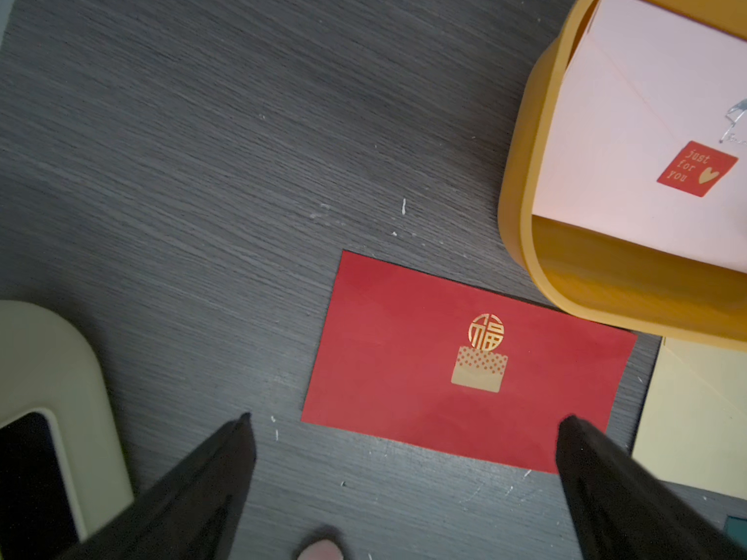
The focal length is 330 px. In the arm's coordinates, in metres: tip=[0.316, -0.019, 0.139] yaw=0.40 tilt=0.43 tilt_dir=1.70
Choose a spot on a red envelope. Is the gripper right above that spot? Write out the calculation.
Red envelope: at (378, 337)
Going straight down, the gripper lands at: (374, 326)
Offset right in the picture ≈ 0.002 m
Offset up in the picture ≈ -0.007 m
Picture right, in the arm's axes = (cos(yaw), sin(yaw)) = (cos(0.40), sin(0.40)) = (0.921, 0.389)
Picture up, in the arm's axes = (-sin(yaw), cos(yaw)) = (-0.389, 0.921)
Move = offset right × picture right + offset up × picture up = 0.002 × (0.921, 0.389) + (-0.007) × (-0.389, 0.921) = (0.005, -0.006) m
New position = tip + move = (0.316, -0.019) + (0.005, -0.006) = (0.321, -0.025) m
Length of the move = √(0.005² + (-0.006)²) = 0.008 m
Lined up (within 0.02 m)? 0.008 < 0.02, so yes
